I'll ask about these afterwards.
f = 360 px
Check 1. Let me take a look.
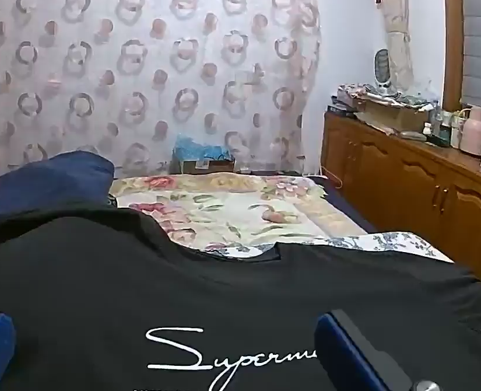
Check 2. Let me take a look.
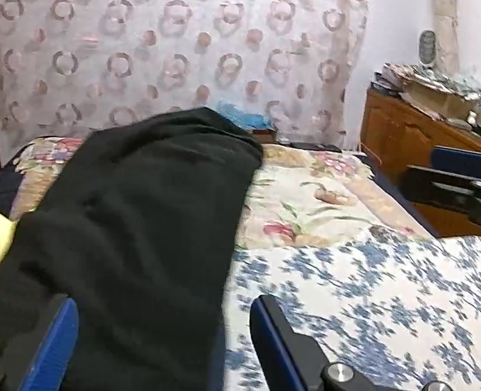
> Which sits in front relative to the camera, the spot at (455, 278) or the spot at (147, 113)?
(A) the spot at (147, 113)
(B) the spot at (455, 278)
B
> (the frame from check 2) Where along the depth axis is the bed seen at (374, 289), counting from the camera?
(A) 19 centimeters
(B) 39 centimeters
B
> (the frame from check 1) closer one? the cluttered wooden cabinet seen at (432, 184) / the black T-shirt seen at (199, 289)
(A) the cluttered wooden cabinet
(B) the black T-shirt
B
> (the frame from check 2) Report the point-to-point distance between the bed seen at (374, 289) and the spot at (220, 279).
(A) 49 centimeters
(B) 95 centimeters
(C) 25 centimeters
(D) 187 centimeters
C
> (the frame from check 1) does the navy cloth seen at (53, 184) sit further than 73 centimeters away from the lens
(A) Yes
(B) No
B
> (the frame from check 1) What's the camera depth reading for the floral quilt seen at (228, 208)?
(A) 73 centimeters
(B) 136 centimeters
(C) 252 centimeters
B
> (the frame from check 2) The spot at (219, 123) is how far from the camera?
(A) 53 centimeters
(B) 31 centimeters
B
